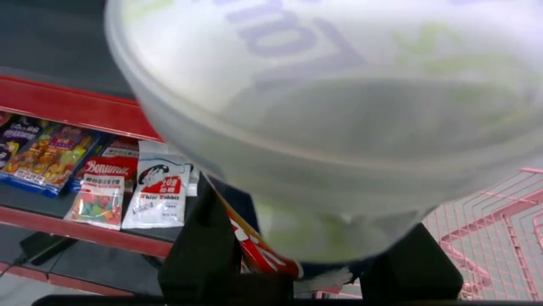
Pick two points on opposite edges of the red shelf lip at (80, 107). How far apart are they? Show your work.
True size ≈ 3.8 cm
Edge pixels: (77, 125), (84, 91)
Apparent size = √((84 − 77)² + (125 − 91)²) = 35 px
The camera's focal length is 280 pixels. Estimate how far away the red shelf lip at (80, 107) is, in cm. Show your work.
Distance = focal length × true size / apparent size = 280 × 3.8 / 35 = 30.4 cm
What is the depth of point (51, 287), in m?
0.968
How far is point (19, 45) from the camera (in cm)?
33.1
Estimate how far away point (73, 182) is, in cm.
65.9
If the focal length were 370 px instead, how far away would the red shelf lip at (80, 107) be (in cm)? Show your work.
Distance = focal length × true size / apparent size = 370 × 3.8 / 35 = 40.2 cm
